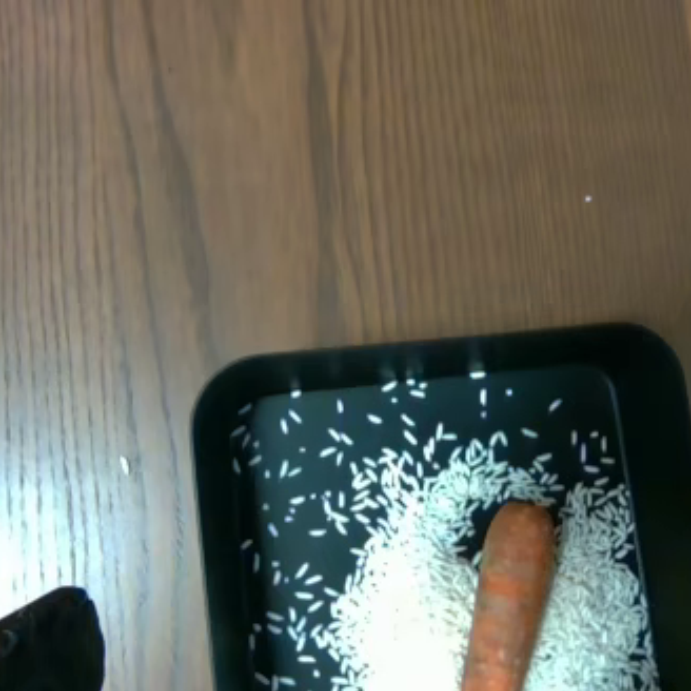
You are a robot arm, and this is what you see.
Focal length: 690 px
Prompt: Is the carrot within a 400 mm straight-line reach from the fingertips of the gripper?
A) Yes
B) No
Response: A

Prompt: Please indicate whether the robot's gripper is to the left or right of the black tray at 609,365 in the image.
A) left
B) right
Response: A

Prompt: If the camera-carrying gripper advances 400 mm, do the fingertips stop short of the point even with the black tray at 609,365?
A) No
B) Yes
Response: A

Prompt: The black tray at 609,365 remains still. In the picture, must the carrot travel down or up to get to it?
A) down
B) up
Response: B

